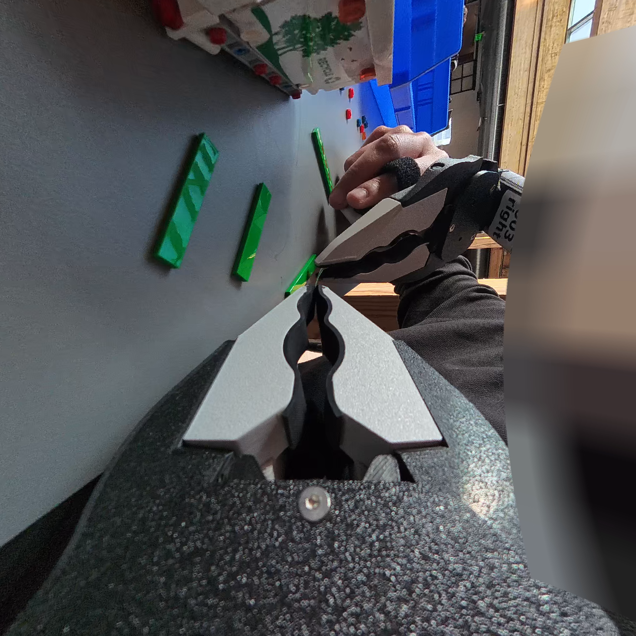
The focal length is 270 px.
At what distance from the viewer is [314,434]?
0.703 feet

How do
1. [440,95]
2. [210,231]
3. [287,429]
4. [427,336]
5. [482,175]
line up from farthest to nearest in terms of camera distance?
1. [440,95]
2. [427,336]
3. [482,175]
4. [210,231]
5. [287,429]

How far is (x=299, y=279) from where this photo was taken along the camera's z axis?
6.44 inches

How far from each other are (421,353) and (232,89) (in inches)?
11.76

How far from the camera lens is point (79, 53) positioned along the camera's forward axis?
2.38 inches

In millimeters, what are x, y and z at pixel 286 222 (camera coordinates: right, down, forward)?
(-18, -54, 152)

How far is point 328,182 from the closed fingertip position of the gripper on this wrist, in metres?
0.105

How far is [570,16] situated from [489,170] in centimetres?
779.1

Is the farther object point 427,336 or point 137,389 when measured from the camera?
point 427,336

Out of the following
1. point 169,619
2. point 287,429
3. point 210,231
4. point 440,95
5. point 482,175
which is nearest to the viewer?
point 169,619

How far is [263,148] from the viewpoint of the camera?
12.9 cm

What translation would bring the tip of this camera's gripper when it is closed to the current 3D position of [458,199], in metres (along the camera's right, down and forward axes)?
(0.100, -0.070, 0.036)

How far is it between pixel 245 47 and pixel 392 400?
12.8 cm

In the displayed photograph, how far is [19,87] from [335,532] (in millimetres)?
102

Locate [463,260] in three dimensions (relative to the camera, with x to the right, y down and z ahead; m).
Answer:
(0.251, -0.099, 0.459)

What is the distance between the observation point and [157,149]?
3.09 inches

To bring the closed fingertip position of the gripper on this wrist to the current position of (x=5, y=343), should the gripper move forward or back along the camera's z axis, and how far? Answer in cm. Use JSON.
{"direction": "back", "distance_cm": 10.2}

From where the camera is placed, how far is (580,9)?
438.7cm

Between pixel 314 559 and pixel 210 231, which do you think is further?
pixel 210 231

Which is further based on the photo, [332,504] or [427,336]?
[427,336]

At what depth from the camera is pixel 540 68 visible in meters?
4.562

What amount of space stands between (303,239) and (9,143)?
0.442 ft

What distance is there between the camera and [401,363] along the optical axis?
0.087m

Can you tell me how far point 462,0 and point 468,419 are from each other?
0.427 m

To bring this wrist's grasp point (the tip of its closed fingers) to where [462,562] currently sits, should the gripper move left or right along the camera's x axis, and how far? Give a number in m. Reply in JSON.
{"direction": "right", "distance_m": 0.023}

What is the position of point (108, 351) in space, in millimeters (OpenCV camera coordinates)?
(-53, 9, 68)

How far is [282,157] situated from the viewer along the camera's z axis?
146 mm
